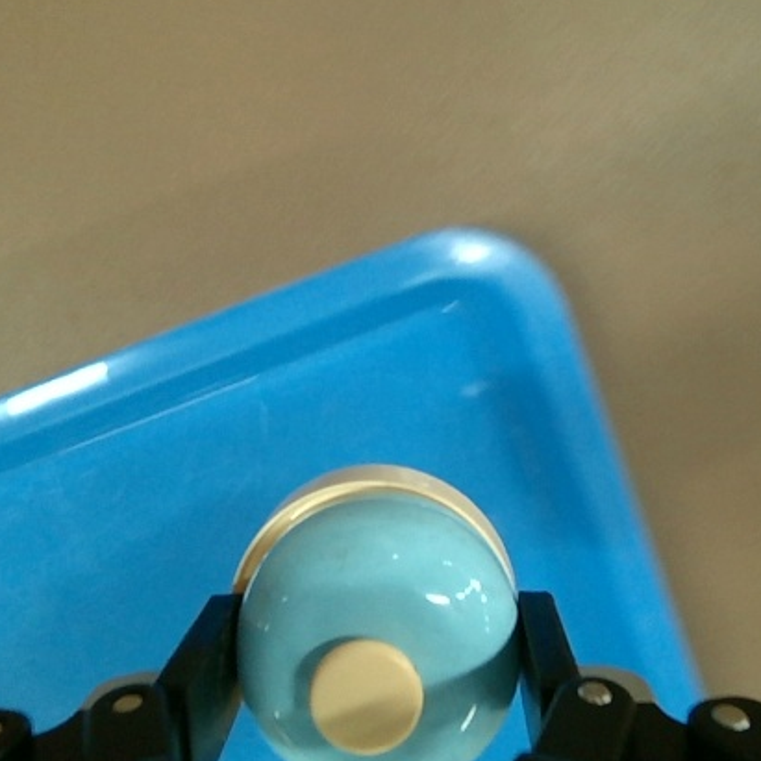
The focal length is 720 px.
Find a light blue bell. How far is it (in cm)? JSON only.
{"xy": [374, 650], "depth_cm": 12.4}
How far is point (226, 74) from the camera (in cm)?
24.5
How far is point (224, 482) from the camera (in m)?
0.26
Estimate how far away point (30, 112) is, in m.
0.24
